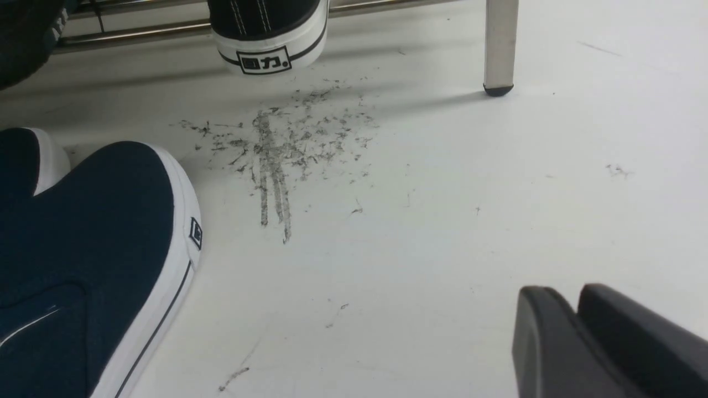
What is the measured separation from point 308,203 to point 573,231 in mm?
168

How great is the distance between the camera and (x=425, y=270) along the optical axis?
0.290 m

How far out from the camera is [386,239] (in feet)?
1.017

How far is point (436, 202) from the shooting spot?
1.060 ft

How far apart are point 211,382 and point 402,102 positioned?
0.248 m

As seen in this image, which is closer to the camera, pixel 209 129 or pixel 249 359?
pixel 249 359

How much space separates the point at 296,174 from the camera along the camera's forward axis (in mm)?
365

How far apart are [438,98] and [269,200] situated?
156 mm

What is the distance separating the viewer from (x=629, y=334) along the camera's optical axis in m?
0.096

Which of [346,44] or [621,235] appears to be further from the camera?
[346,44]

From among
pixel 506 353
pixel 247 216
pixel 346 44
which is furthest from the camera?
pixel 346 44

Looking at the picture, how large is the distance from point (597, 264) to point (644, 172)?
0.078 meters

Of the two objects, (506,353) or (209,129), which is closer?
(506,353)

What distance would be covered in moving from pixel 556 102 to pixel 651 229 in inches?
4.88

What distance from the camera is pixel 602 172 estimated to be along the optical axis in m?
0.313

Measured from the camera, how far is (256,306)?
0.292m

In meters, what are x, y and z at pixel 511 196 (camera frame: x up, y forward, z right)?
(0.004, 0.314, 0.098)

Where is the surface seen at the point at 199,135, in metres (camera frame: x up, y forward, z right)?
(0.056, 0.414, -0.128)

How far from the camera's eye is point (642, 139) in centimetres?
32.5

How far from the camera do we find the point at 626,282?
0.261m

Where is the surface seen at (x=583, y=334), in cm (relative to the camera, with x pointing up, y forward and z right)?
(-2.4, 9.2, 4.1)

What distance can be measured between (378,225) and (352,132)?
98mm

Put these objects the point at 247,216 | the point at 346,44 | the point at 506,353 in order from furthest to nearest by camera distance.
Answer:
the point at 346,44 > the point at 247,216 > the point at 506,353
